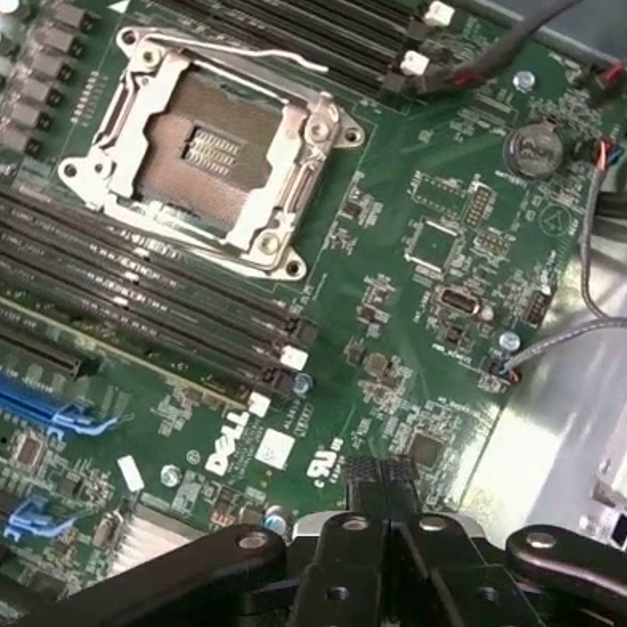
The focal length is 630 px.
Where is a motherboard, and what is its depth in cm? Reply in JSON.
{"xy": [174, 265], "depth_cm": 23.9}
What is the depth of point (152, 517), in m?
0.238
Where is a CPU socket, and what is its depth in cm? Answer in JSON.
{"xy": [212, 145], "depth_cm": 24.1}
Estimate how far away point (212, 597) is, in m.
0.090
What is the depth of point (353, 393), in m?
0.243
